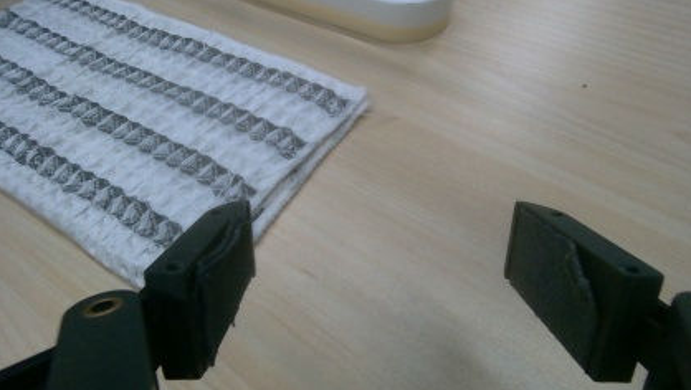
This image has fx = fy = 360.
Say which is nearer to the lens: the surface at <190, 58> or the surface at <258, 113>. the surface at <258, 113>
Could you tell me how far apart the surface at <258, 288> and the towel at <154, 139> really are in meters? 0.102 meters
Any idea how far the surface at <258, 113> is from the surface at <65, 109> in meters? 0.113 meters
